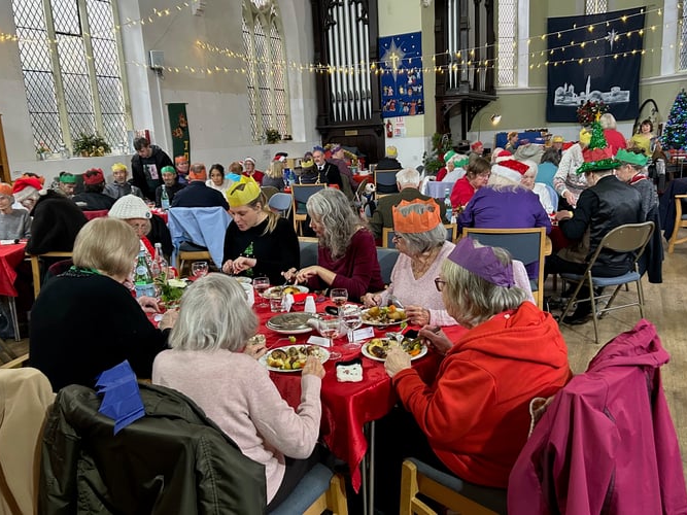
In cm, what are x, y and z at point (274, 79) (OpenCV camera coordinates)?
(-150, -386, 1185)

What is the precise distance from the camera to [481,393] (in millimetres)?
1492

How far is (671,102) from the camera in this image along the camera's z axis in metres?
12.4

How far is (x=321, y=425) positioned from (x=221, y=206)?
407 centimetres

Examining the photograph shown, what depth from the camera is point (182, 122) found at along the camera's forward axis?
30.3 ft

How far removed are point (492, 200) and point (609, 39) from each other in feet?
37.3

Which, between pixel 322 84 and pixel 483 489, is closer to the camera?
pixel 483 489

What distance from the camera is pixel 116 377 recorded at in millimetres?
1224

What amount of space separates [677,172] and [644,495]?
10.6 metres

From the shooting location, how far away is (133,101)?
8.78 m

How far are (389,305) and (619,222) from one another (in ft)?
7.52

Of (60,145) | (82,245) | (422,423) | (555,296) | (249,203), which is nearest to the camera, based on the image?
(422,423)

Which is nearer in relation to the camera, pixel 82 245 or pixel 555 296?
pixel 82 245

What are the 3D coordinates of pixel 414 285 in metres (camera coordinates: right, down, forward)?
(0.34, 0.13, 2.57)

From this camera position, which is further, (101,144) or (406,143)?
(406,143)

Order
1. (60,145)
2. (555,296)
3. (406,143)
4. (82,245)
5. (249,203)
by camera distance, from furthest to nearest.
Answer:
(406,143), (60,145), (555,296), (249,203), (82,245)

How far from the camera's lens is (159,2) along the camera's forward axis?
8.67 m

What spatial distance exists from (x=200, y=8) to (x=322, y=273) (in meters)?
7.95

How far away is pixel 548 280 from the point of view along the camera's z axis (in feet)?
19.0

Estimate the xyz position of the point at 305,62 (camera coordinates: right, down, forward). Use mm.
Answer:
(-828, -4247, 11862)

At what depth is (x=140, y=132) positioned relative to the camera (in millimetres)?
8689

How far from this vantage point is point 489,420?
1514mm

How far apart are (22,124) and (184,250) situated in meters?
3.39
